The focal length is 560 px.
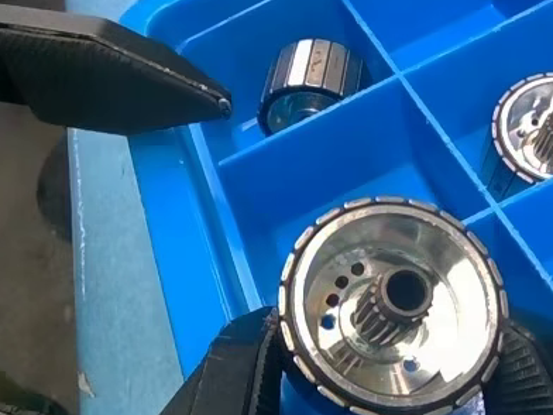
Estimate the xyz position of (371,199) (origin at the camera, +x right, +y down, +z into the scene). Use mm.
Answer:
(16, -1, 94)

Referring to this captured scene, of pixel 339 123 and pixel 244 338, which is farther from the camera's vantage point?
pixel 339 123

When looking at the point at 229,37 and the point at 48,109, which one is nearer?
the point at 48,109

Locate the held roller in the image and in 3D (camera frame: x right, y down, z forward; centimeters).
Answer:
[390,308], at (1.7, 1.5, 8.1)

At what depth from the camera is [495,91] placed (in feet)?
0.547

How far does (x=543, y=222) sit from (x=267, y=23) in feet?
0.349

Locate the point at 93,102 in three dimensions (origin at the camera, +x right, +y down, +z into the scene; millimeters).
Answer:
(-40, -23, 129)

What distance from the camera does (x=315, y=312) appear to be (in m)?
0.089

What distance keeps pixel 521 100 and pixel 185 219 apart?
96 mm

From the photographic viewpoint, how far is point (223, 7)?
0.180 metres

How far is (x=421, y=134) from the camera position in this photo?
155mm

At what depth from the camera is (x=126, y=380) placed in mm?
179

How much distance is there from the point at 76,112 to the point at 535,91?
0.118m

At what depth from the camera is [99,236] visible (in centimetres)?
21.9

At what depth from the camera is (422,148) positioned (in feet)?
0.524

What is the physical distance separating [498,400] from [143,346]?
0.423ft

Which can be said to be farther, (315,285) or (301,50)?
(301,50)

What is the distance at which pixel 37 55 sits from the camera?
0.126 m
